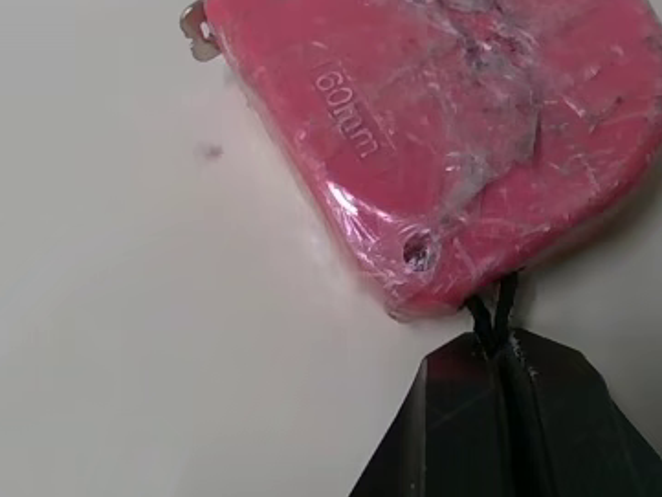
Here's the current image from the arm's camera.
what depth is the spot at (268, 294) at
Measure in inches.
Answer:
4.2 inches.
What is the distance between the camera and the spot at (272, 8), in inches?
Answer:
4.2 inches.
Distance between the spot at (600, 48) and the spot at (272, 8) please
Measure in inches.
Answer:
1.9 inches.
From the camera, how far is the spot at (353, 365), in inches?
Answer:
4.0 inches.
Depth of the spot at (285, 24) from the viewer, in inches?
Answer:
4.2 inches.
